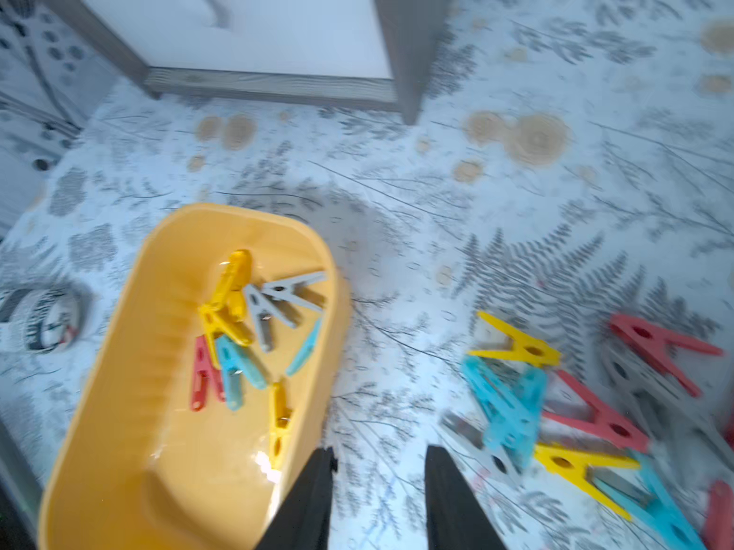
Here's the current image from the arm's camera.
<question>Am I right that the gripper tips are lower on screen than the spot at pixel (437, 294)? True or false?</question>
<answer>true</answer>
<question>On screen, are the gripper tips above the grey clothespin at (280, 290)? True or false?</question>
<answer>false</answer>
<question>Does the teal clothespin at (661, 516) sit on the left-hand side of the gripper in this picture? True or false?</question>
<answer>false</answer>
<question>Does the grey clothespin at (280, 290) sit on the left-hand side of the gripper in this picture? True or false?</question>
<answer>true</answer>
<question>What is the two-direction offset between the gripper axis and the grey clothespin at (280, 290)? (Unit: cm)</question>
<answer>left by 8.2cm and down by 3.3cm</answer>
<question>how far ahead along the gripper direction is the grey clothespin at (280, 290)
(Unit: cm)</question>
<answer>16.7cm</answer>
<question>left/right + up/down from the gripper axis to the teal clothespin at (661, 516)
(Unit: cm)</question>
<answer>right by 15.1cm and down by 9.2cm</answer>
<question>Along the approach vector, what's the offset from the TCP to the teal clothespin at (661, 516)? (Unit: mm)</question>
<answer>39mm</answer>
